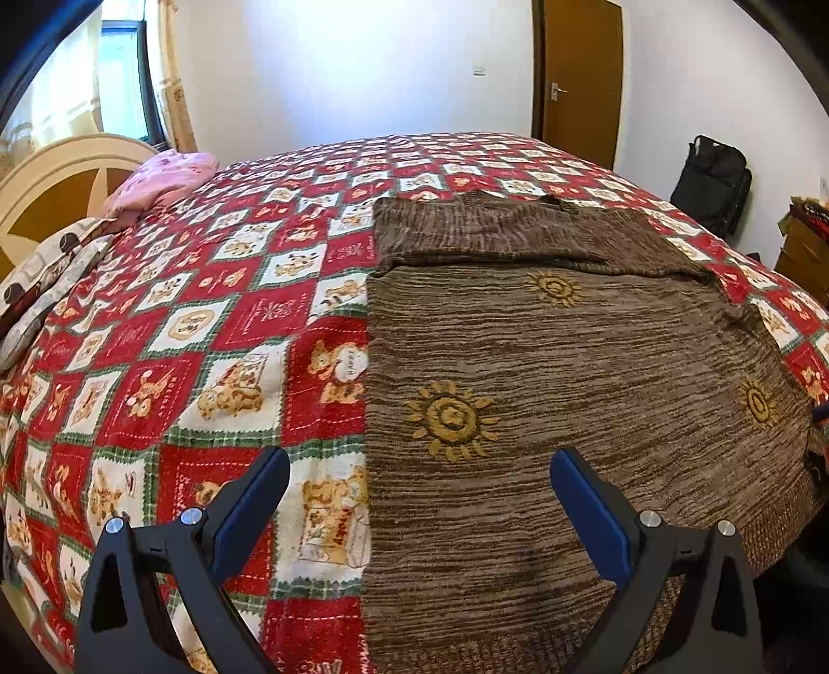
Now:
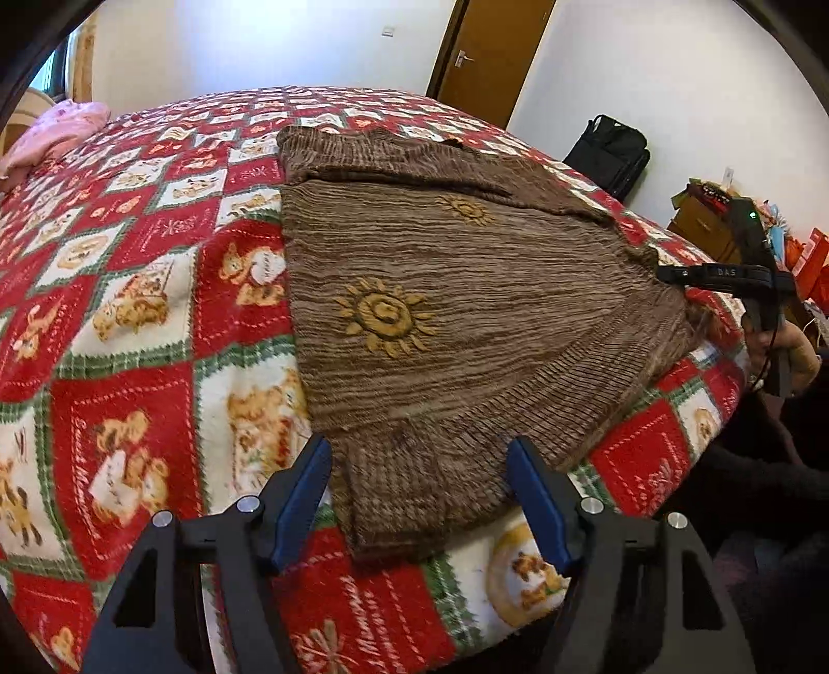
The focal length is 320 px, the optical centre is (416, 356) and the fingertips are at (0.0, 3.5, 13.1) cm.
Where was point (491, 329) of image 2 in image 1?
[557, 433]
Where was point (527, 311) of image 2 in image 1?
[601, 409]
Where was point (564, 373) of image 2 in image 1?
[626, 479]
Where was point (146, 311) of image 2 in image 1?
[243, 400]
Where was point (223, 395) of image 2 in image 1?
[299, 481]
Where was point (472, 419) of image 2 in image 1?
[516, 525]
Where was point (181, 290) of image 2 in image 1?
[274, 384]
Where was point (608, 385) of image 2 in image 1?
[673, 489]
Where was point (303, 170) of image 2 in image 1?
[389, 257]
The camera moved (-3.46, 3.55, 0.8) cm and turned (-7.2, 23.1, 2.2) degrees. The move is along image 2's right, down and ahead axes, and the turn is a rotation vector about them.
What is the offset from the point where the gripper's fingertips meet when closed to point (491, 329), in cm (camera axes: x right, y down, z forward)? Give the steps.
In image 1: (557, 433)
Lens distortion: too large to triangulate
Depth ≈ 18.0 cm
Right of the camera = (x - centre x) × depth / focal length = (491 - 416) × 18.0 / 320 = 4.2 cm
Down from the camera = (y - centre y) × depth / focal length = (329 - 356) × 18.0 / 320 = -1.5 cm
Offset = (right, down, depth) - fingertips = (4.2, -1.5, 18.0) - (0.0, 3.5, 13.1) = (4.2, -5.0, 4.9) cm
Between the fingers? no
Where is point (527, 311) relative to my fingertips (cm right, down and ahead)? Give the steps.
In image 1: (601, 409)
Lens distortion: too large to triangulate
Depth ≈ 20.0 cm
Right of the camera ≈ 7.2 cm
Down from the camera ≈ -2.9 cm
Offset = (right, down, depth) - fingertips = (7.2, -2.9, 20.0) - (0.0, 3.5, 13.1) = (7.2, -6.4, 6.9) cm
Between the fingers? no
